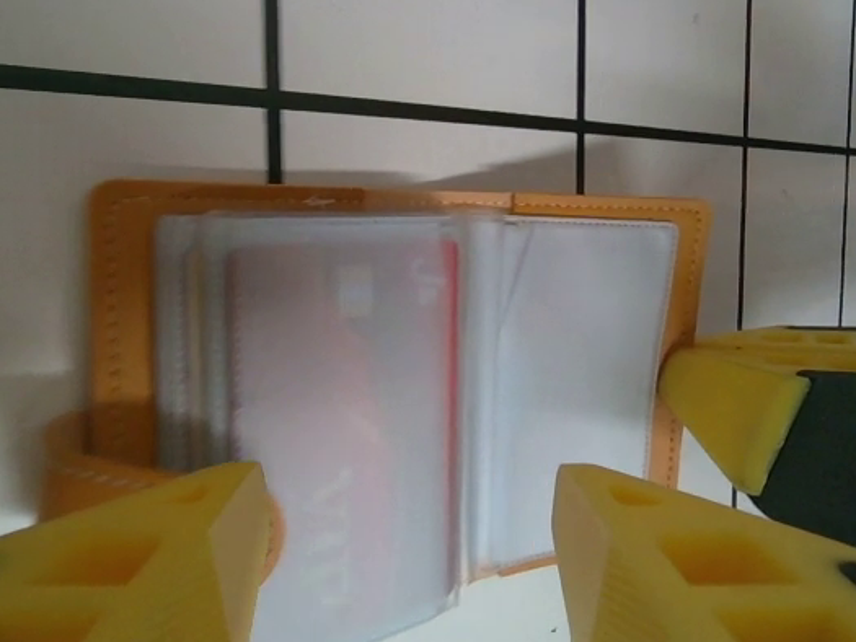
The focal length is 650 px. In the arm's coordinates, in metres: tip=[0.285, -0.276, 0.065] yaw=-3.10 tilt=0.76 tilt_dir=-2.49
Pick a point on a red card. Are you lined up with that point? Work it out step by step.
Red card: pixel (372, 386)
Spot straight below the gripper: (280, 423)
Error right in the picture ≈ 0.021 m
Error up in the picture ≈ 0.004 m
Picture right, in the arm's axes = (cos(yaw), sin(yaw)) = (cos(-3.10), sin(-3.10)) = (-0.999, -0.042)
Picture up, in the arm's axes = (-sin(yaw), cos(yaw)) = (0.042, -0.999)
Move = error right · picture right + error up · picture up = 0.021 · (-0.999, -0.042) + 0.004 · (0.042, -0.999) = (-0.021, -0.005) m
New position = tip + move = (0.285, -0.276) + (-0.021, -0.005) = (0.264, -0.281) m
Distance to move = √((-0.021)² + (-0.005)²) = 0.022 m
Lined up (within 0.02 m)? 0.022 ≥ 0.02, so no
